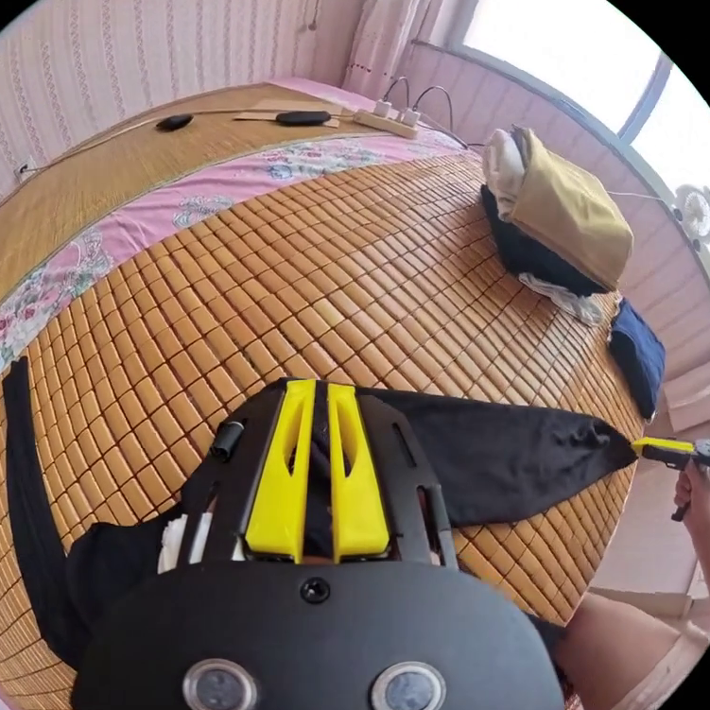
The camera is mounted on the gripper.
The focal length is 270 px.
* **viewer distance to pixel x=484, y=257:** 0.411 m
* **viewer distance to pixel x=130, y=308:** 0.241 m
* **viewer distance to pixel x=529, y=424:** 0.283 m
